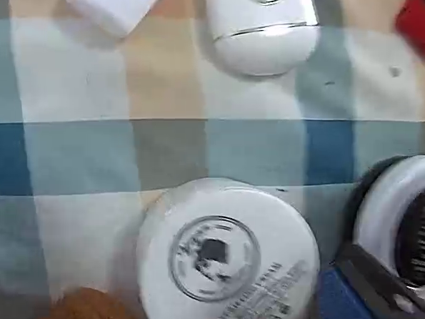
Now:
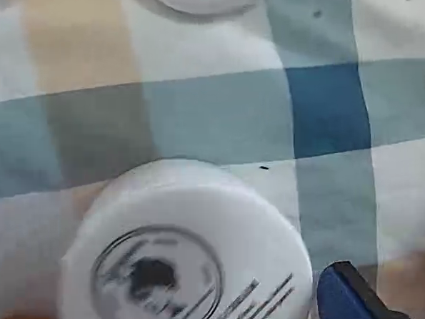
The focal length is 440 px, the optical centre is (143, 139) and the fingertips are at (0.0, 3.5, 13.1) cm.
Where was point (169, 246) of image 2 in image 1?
[226, 231]
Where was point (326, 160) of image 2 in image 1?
[325, 188]
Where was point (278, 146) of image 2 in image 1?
[293, 176]
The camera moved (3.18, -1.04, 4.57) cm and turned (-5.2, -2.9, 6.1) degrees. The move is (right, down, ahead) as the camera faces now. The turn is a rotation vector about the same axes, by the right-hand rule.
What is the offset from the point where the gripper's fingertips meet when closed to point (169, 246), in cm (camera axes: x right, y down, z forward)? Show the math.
In image 1: (226, 231)
Lens distortion: small
Without the rotation = (226, 231) rotated by (5.2, 2.9, -6.1) degrees = (255, 180)
Parallax in x = 255 − 169 = 86 px
Pixels from centre = 255 − 143 = 112 px
Depth = (focal length × move right − pixels from centre × move ahead) / parallax = (440 × 3.18 − 112 × 4.57) / 86 = (1399.2 − 511.84) / 86 = 887.36 / 86 = 10.3 cm
Right of the camera = (x − centre x) × depth / focal length = (169 − 143) × 10.3 / 440 = 0.6 cm
Down from the camera = (y − centre y) × depth / focal length = (246 − 139) × 10.3 / 440 = 2.5 cm
From the fingertips = (right, down, depth) − fingertips = (0.6, 2.5, 10.3) − (0.0, 3.5, 13.1) = (0.6, -1.0, -2.8) cm
Between the fingers? maybe
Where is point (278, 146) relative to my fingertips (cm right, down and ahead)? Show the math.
In image 1: (293, 176)
Lens distortion: too large to triangulate
Estimated depth ≈ 13.2 cm
Right of the camera ≈ 4.2 cm
Down from the camera ≈ 0.2 cm
From the fingertips = (right, down, depth) − fingertips = (4.2, 0.2, 13.2) − (0.0, 3.5, 13.1) = (4.2, -3.3, 0.1) cm
Between the fingers? no
